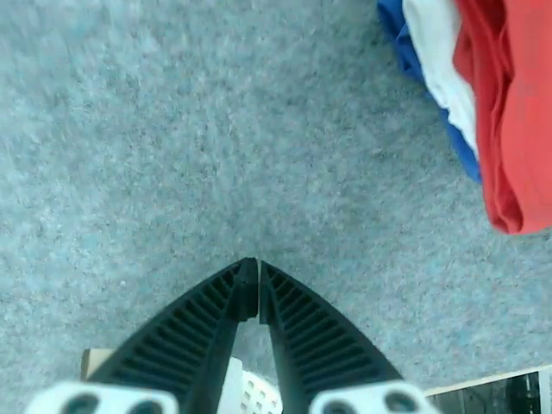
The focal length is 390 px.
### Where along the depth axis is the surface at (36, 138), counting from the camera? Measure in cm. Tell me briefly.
The surface at (36, 138) lies at roughly 22.1cm from the camera.

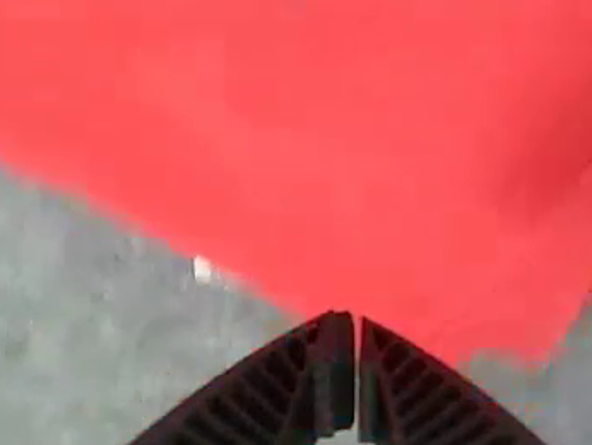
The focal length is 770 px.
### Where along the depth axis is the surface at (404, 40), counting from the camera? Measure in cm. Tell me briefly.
The surface at (404, 40) lies at roughly 16.5cm from the camera.

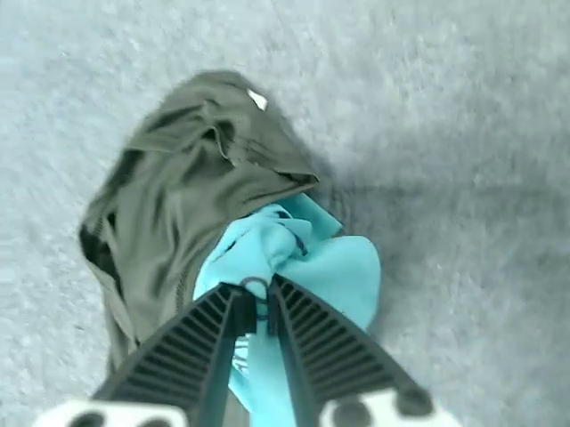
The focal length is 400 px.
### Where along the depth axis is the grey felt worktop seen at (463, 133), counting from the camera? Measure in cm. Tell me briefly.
The grey felt worktop seen at (463, 133) lies at roughly 28.3cm from the camera.

